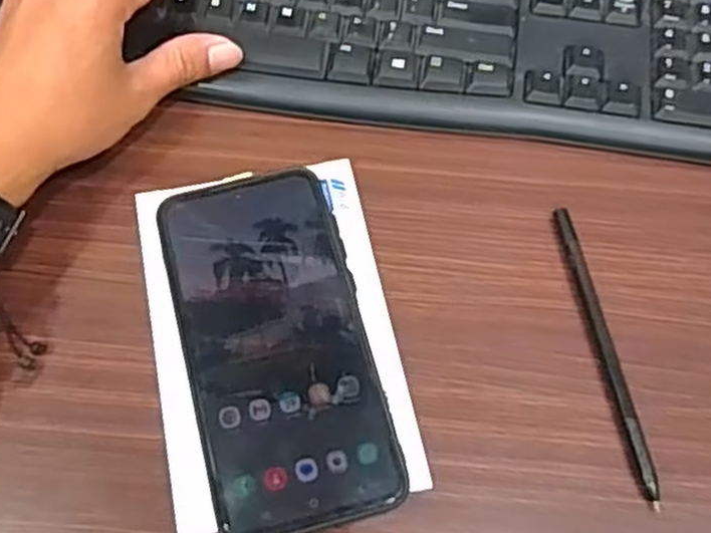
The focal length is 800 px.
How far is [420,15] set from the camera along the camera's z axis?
0.421m

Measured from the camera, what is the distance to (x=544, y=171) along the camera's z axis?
403mm

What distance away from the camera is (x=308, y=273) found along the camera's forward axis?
363 mm

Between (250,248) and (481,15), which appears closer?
(250,248)

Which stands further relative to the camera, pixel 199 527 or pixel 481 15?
pixel 481 15

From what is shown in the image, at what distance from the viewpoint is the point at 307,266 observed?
364mm

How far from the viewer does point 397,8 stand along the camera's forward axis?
420 millimetres

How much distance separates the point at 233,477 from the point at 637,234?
22.3 centimetres

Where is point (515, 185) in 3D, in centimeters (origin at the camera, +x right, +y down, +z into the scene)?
(7.9, -4.1, 40.1)

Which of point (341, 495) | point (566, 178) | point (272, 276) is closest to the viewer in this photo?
point (341, 495)

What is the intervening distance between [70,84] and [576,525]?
28.6 cm

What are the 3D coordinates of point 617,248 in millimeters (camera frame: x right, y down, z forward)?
(125, -9, 389)

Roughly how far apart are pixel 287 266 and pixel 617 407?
0.158 meters

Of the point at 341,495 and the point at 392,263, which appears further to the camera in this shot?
the point at 392,263

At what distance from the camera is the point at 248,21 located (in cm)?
41.3

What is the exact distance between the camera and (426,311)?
37.5 centimetres

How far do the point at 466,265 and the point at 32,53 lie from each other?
22.0cm

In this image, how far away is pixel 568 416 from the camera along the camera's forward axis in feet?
1.177

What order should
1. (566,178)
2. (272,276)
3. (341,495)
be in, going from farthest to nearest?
(566,178) → (272,276) → (341,495)

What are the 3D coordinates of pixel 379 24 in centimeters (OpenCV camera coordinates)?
(1.2, -12.7, 41.5)

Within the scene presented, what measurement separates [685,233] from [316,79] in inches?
7.77

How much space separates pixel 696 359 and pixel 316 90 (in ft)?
0.727

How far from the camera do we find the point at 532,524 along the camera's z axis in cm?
34.0
